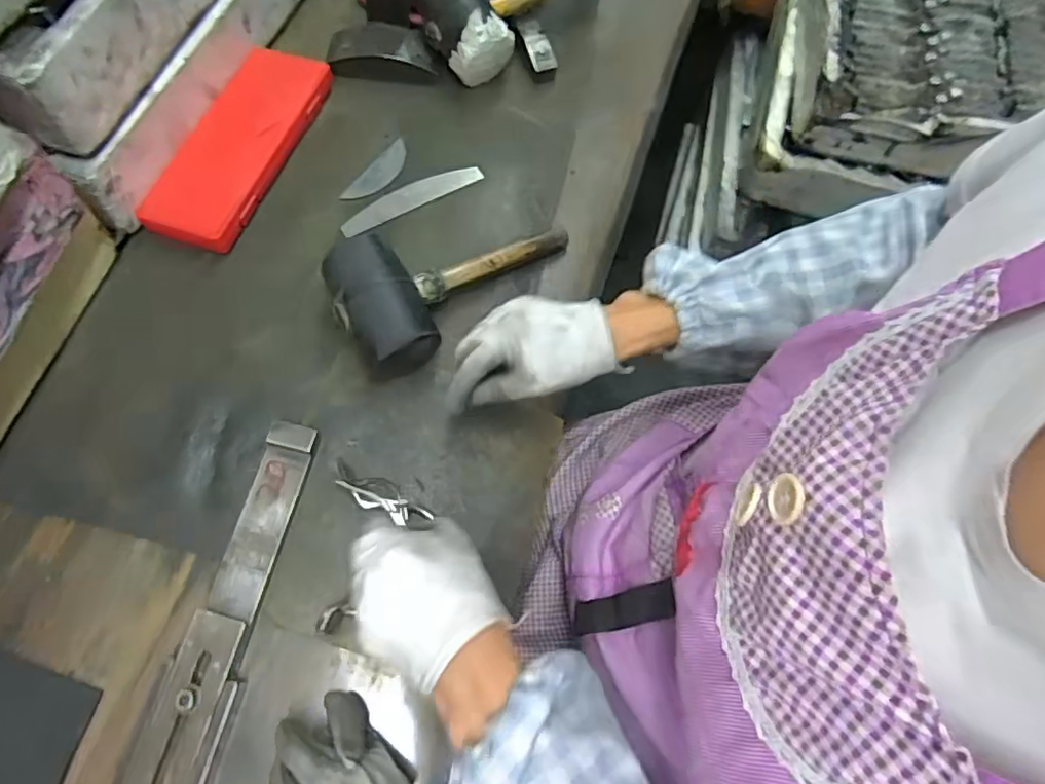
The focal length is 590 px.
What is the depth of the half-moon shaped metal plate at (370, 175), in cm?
63.3
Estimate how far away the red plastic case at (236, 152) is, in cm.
61.4
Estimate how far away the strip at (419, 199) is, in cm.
61.8
